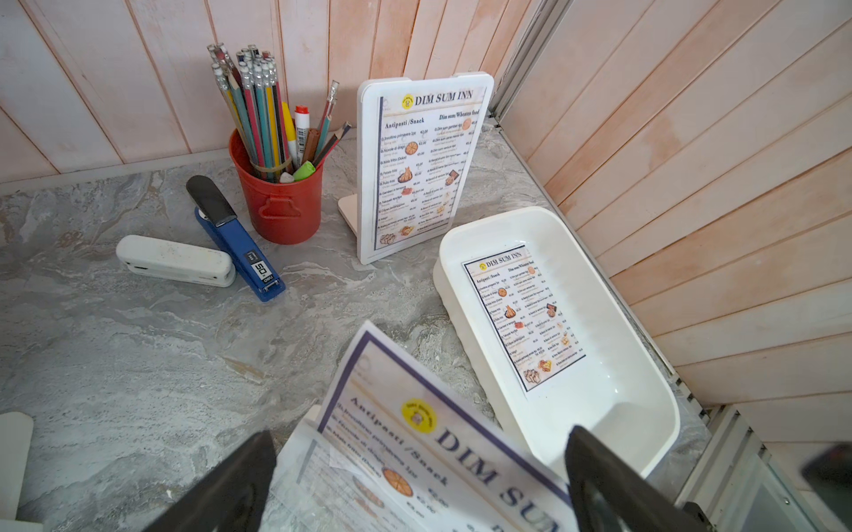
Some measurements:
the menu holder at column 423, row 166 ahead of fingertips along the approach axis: 305 millimeters
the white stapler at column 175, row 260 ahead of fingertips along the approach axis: 223 millimeters
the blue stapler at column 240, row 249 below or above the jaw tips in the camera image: above
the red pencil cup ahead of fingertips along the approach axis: 261 millimeters
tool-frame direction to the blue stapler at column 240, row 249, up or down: down
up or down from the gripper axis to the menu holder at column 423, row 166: up
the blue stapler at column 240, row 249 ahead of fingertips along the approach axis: 245 millimeters
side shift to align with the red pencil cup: left 151 millimeters
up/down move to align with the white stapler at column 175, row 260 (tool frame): down 43 millimeters
